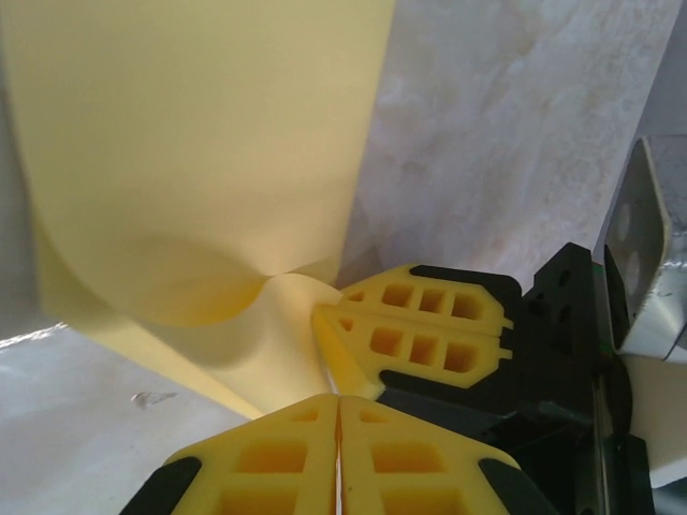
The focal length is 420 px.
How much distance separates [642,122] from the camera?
498mm

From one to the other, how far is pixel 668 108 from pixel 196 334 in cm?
58.4

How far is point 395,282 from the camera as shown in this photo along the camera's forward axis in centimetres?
15.1

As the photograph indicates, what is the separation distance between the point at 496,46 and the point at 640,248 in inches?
4.77

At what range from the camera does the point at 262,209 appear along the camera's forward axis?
0.12 metres

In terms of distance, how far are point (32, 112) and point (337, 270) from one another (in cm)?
10.4

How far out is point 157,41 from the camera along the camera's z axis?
0.09 metres

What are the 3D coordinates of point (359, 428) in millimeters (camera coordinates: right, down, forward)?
(4, 29, 74)

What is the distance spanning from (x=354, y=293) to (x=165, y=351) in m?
0.07

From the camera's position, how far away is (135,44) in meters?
0.08

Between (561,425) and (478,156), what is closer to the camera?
(561,425)

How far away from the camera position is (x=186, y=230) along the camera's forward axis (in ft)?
0.35

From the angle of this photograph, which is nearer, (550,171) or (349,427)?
(349,427)

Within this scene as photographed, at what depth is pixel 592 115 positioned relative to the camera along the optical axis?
0.987 feet

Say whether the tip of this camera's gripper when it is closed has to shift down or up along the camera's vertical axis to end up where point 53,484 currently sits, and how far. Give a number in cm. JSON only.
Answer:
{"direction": "down", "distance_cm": 2.3}

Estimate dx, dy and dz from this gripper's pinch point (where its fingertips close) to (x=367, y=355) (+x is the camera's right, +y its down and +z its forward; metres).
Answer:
(0.009, -0.006, 0.033)

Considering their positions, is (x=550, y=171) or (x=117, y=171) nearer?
(x=117, y=171)

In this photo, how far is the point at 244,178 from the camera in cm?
11.4

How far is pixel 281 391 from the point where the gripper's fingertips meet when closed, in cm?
5.0

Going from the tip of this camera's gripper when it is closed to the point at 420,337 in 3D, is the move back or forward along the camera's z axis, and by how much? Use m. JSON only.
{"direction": "forward", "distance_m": 0.037}

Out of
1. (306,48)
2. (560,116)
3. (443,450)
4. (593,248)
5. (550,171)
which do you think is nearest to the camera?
(443,450)

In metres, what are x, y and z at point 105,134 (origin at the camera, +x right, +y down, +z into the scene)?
(-0.048, -0.026, 0.086)

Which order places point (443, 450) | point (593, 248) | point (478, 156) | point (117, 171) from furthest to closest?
point (593, 248), point (478, 156), point (117, 171), point (443, 450)

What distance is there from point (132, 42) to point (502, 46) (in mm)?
158

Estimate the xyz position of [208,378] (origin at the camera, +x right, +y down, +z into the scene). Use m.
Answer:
(-0.038, 0.035, 0.126)

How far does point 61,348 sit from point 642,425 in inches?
5.56

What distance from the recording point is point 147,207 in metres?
0.10
